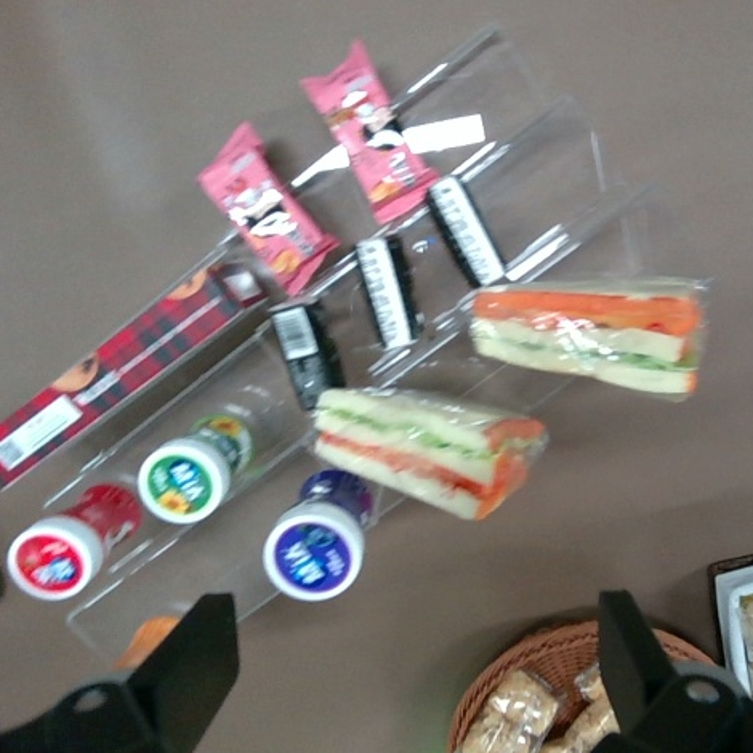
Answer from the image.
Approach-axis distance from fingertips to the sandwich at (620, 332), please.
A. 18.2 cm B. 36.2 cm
A
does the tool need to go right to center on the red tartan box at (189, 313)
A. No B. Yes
A
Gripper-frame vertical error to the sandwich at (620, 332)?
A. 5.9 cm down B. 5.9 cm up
B
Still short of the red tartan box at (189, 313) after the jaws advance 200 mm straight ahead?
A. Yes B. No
A
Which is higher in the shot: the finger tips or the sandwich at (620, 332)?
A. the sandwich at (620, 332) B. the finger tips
A
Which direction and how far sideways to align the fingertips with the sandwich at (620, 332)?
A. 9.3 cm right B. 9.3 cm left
A
